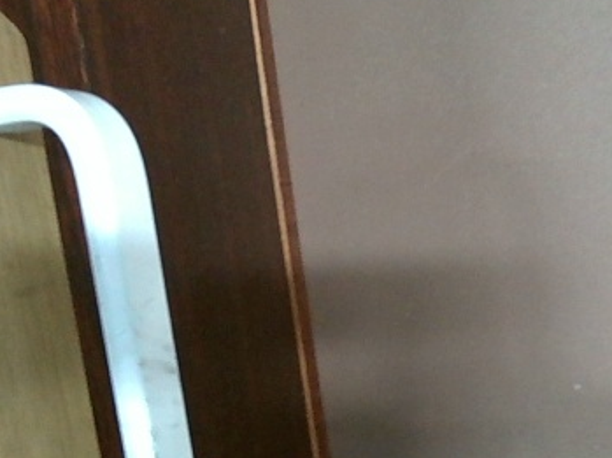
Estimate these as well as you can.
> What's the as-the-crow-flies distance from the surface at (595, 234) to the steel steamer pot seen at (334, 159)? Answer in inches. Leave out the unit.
not in view
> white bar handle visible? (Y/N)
Y
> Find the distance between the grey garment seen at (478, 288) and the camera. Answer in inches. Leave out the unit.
no grey garment in this image
